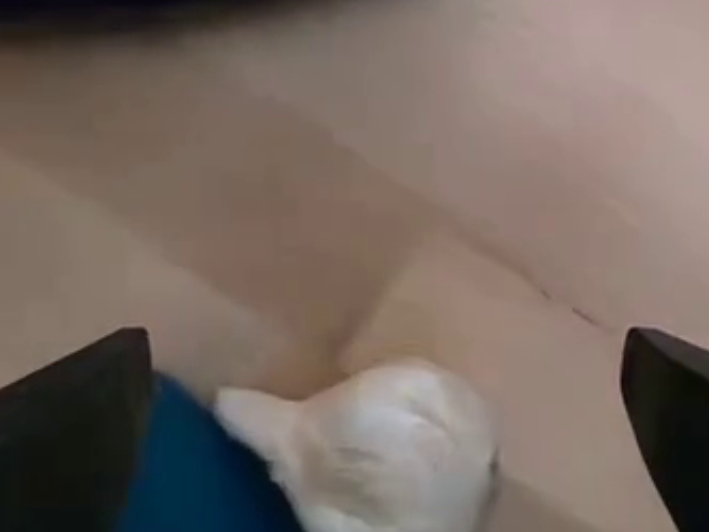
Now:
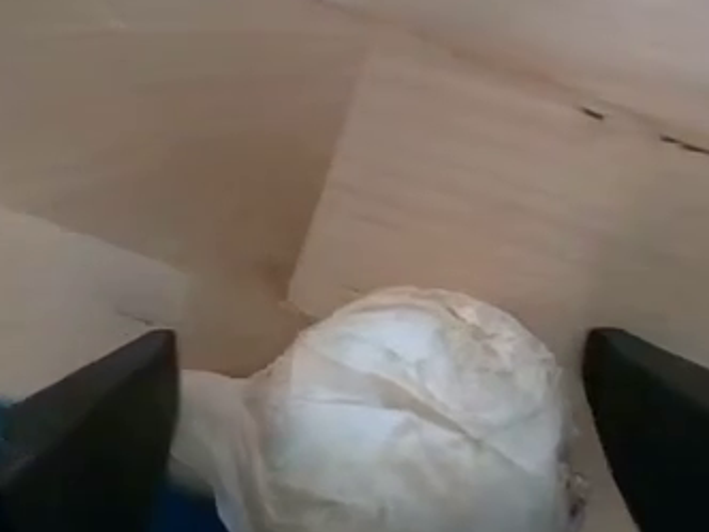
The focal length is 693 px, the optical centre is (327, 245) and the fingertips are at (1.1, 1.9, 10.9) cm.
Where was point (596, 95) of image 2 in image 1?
[548, 283]
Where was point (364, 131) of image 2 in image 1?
[416, 272]
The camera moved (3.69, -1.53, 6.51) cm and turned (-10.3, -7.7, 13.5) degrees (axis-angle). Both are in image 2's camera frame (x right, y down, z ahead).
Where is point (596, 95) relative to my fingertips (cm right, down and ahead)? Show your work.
In image 1: (548, 283)
Lens distortion: small
With the camera's turn undone = (548, 283) rotated by (10.3, 7.7, -13.5) degrees = (647, 89)
Disparity in x = 647 - 596 = 51 px
Pixels from centre = 647 - 327 = 320 px
Depth = (focal length × move right - pixels from centre × move ahead) / disparity = (693 × 3.69 - 320 × 6.51) / 51 = (2557.17 - 2083.2) / 51 = 473.97 / 51 = 9.3 cm
Right of the camera = (x - centre x) × depth / focal length = (596 - 327) × 9.3 / 693 = 3.6 cm
Down from the camera = (y - centre y) × depth / focal length = (95 - 245) × 9.3 / 693 = -2.0 cm
Offset = (right, down, depth) - fingertips = (3.6, -2.0, 9.3) - (1.1, 1.9, 10.9) = (2.5, -3.9, -1.6) cm
Between the fingers? no
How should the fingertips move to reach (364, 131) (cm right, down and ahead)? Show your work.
In image 1: (416, 272)
Lens distortion: small
With the camera's turn undone = (416, 272) rotated by (10.3, 7.7, -13.5) degrees = (503, 113)
Disparity in x = 503 - 364 = 139 px
Pixels from centre = 503 - 327 = 176 px
Depth = (focal length × move right - pixels from centre × move ahead) / disparity = (693 × 3.69 - 176 × 6.51) / 139 = (2557.17 - 1145.76) / 139 = 1411.41 / 139 = 10.2 cm
Right of the camera = (x - centre x) × depth / focal length = (364 - 327) × 10.2 / 693 = 0.5 cm
Down from the camera = (y - centre y) × depth / focal length = (131 - 245) × 10.2 / 693 = -1.7 cm
Offset = (right, down, depth) - fingertips = (0.5, -1.7, 10.2) - (1.1, 1.9, 10.9) = (-0.6, -3.6, -0.7) cm
Between the fingers? no
